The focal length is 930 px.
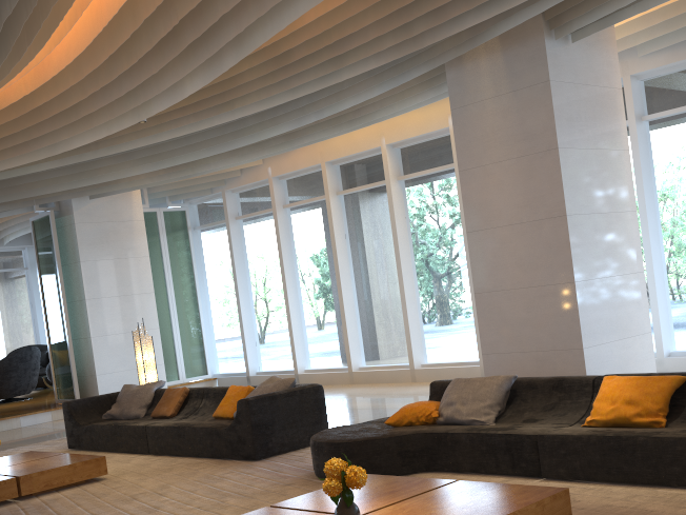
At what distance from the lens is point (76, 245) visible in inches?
622

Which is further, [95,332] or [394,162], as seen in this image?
[95,332]

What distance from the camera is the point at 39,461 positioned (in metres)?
8.94

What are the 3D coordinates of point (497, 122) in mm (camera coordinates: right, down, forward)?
(1500, -1311, 9065)

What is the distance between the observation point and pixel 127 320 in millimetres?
16146

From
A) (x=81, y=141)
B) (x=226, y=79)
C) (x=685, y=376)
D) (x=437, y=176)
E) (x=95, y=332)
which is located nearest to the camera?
(x=685, y=376)

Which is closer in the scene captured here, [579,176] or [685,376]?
[685,376]

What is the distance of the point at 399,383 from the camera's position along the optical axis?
13.7 meters

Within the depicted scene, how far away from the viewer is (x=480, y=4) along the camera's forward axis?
25.5ft

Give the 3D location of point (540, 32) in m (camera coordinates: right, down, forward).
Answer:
(1.82, -2.08, 8.61)

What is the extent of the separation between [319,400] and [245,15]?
361 cm

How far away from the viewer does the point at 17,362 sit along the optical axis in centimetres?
1826

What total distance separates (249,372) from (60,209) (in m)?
4.17

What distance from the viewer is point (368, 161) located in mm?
14343

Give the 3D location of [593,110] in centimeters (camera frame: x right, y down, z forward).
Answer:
(245, -144, 901)

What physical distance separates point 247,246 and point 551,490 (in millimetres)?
12393

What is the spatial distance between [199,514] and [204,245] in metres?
11.5

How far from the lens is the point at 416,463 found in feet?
22.4

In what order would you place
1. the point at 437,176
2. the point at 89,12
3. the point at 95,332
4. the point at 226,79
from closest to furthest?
the point at 89,12, the point at 226,79, the point at 437,176, the point at 95,332

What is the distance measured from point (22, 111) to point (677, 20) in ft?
23.6

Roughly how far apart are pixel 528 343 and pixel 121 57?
4720mm

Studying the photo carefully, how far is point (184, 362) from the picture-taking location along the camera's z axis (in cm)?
1730

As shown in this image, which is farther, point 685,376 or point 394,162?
point 394,162
